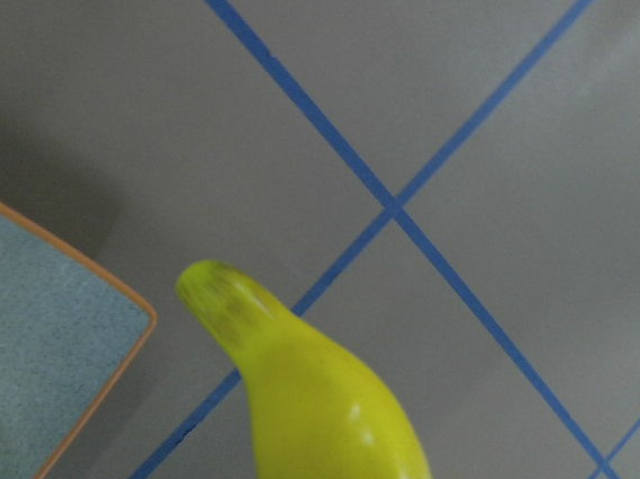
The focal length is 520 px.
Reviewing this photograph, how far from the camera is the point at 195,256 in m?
0.331

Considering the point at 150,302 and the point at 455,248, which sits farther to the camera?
the point at 455,248

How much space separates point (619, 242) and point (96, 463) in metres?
0.461

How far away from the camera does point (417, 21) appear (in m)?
0.344

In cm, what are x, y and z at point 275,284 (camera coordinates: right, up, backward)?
(-3.0, -3.1, -35.8)

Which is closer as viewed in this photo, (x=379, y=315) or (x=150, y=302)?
(x=150, y=302)

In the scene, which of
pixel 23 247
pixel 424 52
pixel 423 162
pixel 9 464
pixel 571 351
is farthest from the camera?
pixel 571 351

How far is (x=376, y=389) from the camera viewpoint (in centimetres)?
12.0

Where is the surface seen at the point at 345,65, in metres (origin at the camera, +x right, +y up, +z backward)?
(0.017, 0.111, -0.333)

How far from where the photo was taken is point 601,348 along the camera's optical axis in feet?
1.669

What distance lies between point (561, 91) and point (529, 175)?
67 mm

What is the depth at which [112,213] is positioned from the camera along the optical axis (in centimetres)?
30.5

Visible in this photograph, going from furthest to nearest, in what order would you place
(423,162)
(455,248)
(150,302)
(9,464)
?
(455,248) > (423,162) > (150,302) > (9,464)

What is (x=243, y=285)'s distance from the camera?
15.3 cm

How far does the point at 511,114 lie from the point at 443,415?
25.5 cm

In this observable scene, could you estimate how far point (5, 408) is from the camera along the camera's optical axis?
0.892 ft

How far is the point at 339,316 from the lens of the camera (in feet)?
1.264

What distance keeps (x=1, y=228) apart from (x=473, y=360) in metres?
0.365

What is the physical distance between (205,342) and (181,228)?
0.268ft

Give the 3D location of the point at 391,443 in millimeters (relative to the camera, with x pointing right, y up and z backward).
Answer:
(15, -43, -111)

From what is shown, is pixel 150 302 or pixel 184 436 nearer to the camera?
pixel 150 302

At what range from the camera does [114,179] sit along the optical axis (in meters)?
0.300

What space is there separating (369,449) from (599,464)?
57.3 cm
